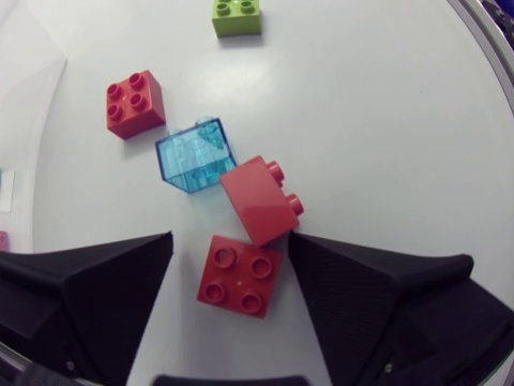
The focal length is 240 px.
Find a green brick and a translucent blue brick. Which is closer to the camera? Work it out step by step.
Green brick: at (236, 14), depth ≈ 13.3 cm
Translucent blue brick: at (193, 151), depth ≈ 10.1 cm
Comparison: 10.1 < 13.3
Closer: translucent blue brick
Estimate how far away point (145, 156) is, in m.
0.140
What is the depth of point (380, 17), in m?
0.137
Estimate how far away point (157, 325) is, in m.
0.115
